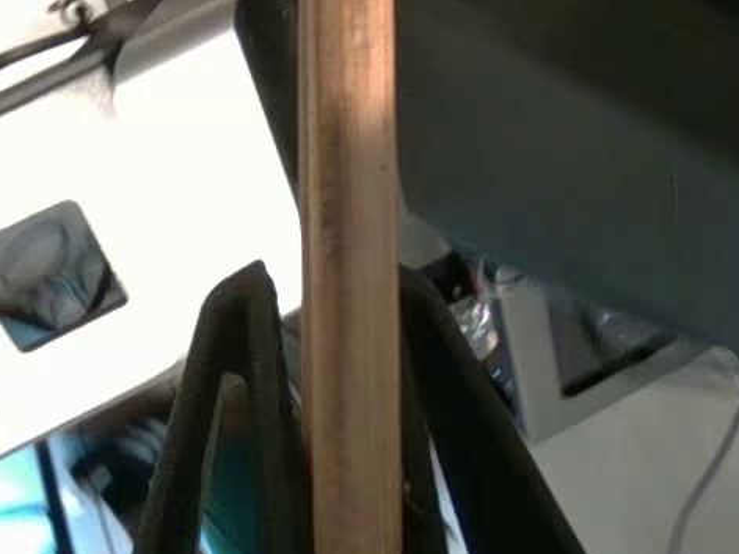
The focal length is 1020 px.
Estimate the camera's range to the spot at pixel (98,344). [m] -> 0.425 m.
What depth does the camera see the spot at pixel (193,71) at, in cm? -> 37.7 cm.
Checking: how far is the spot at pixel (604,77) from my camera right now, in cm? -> 29.3 cm.
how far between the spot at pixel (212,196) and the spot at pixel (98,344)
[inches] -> 3.2 in.
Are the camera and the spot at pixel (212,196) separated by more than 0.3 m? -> Yes.
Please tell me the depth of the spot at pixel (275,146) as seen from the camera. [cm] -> 40.4 cm.
